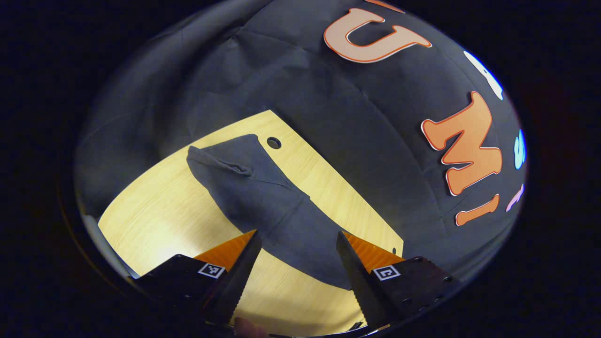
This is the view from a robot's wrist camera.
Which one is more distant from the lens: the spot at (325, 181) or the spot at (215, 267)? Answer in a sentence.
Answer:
Between the spot at (215, 267) and the spot at (325, 181), the one that lies farther from the camera is the spot at (325, 181).
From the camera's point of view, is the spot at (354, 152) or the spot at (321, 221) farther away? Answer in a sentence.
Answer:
Comparing the spot at (321, 221) with the spot at (354, 152), the object at greater depth is the spot at (354, 152).
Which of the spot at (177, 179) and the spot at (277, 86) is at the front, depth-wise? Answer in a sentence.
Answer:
Comparing how far the spot at (177, 179) and the spot at (277, 86) are from the camera, the nearer is the spot at (177, 179).
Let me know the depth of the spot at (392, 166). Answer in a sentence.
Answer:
Relative to the camera, the spot at (392, 166) sits at a depth of 51.5 centimetres.
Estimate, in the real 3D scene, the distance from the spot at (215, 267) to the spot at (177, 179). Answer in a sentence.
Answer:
The straight-line distance between the spot at (215, 267) and the spot at (177, 179) is 32.7 centimetres.
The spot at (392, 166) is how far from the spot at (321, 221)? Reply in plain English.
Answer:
Straight-line distance, the spot at (321, 221) to the spot at (392, 166): 36.2 centimetres.
